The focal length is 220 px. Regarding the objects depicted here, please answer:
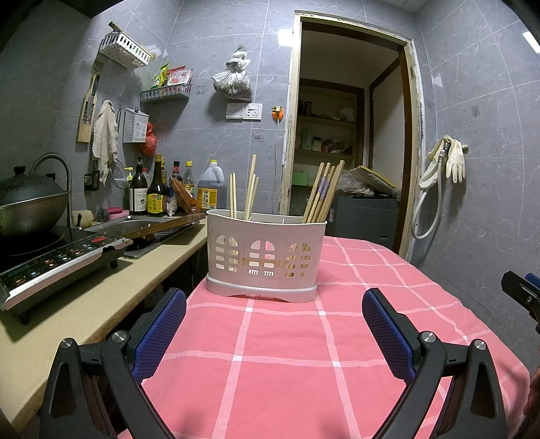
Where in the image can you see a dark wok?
(23, 202)

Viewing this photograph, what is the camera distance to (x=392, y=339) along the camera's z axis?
70mm

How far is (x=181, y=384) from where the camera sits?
14.7 centimetres

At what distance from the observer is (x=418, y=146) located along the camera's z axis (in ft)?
3.128

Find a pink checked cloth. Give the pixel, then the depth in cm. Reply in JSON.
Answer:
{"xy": [281, 361], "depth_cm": 19.5}

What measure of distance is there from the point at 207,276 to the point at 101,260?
7.89 inches

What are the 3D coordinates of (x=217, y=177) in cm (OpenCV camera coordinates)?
(-23.4, -19.2, 94.9)

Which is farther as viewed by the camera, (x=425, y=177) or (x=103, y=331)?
(x=425, y=177)

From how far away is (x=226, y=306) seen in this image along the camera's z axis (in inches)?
11.79

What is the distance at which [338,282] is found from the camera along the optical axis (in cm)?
39.8

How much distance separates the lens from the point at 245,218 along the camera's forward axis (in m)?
0.366

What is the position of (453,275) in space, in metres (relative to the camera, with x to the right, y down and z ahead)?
(0.873, 0.252, 0.729)

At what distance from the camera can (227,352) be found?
202mm

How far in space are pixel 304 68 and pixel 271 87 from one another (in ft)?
4.835

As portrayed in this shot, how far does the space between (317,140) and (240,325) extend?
7.472ft

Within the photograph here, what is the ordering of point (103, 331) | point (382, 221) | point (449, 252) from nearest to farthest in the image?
point (103, 331) → point (449, 252) → point (382, 221)

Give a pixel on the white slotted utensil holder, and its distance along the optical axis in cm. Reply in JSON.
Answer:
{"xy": [265, 256], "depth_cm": 31.6}

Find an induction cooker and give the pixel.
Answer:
(55,263)

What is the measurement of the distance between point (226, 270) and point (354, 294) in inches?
9.04

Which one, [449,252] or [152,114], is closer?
[449,252]

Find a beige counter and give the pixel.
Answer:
(76,308)

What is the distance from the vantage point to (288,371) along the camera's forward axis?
0.181 m
